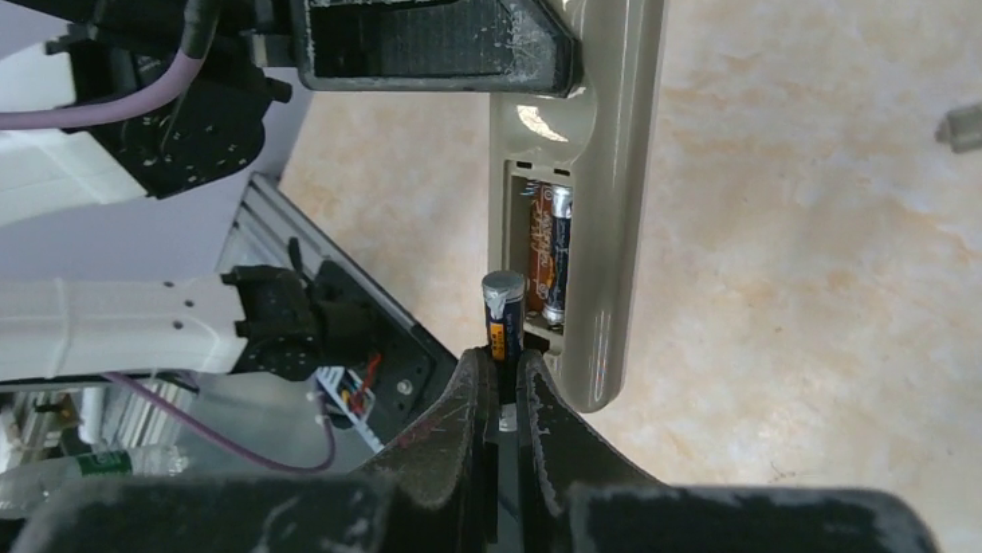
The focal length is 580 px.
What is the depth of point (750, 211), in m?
0.372
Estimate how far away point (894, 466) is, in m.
0.315
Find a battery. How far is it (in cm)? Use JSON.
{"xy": [560, 192], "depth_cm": 15.8}
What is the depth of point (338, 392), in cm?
59.8
